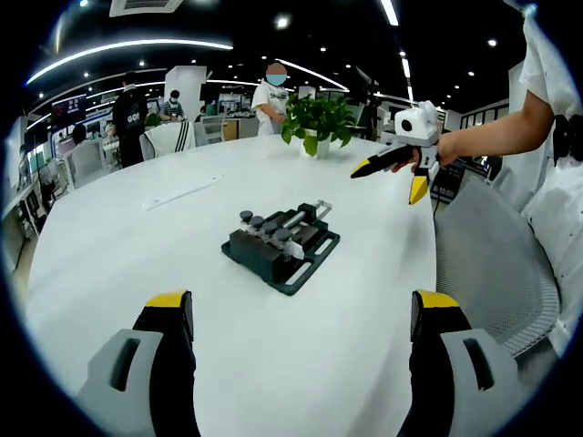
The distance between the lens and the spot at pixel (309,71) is 467.5 centimetres.
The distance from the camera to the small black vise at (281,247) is 23.4 centimetres.
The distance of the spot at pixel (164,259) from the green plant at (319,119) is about 72.9 centimetres.
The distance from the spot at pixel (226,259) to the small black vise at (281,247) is 9.5 centimetres.
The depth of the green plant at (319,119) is 72.9 centimetres.
